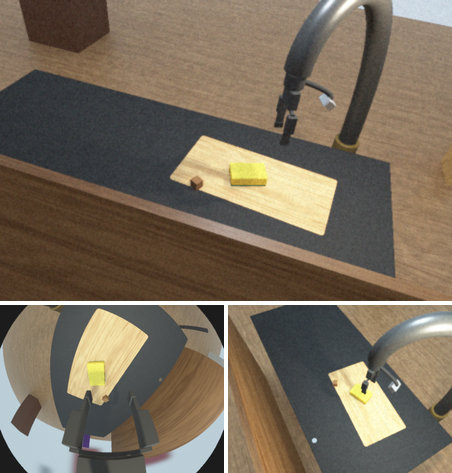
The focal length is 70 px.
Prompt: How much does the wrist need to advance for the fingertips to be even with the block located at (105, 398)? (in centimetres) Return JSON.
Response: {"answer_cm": 20}

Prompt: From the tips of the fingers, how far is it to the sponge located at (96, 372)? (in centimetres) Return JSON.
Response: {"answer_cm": 20}

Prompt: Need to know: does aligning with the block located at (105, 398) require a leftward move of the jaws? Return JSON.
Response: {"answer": true}

